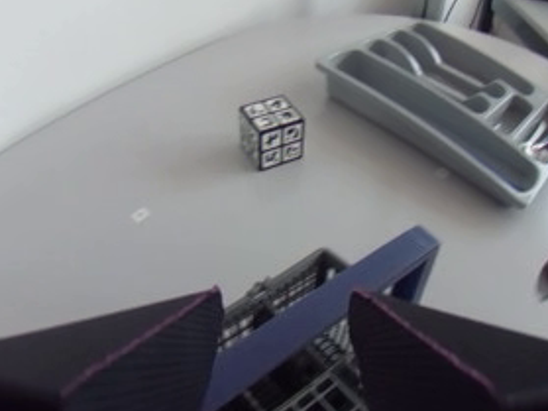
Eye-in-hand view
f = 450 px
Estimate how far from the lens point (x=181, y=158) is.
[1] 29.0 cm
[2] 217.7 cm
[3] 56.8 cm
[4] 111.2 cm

[3] 56.8 cm

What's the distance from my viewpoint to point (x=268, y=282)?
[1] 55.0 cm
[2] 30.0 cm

[2] 30.0 cm

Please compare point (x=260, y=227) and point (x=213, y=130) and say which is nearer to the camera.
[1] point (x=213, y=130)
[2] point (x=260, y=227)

[2] point (x=260, y=227)

